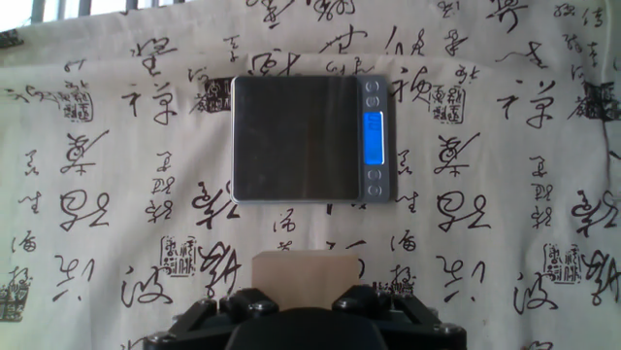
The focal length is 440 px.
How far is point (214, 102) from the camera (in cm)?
36.0
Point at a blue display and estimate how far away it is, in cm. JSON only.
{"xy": [372, 118], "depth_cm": 35.0}
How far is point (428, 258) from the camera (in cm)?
34.6
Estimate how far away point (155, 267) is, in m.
0.342
